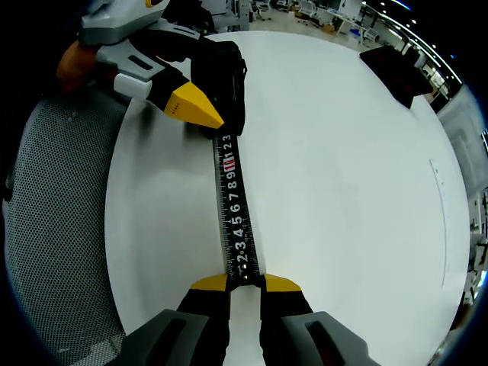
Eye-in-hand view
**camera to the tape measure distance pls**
11.5 centimetres

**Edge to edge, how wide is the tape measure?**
2.2 centimetres

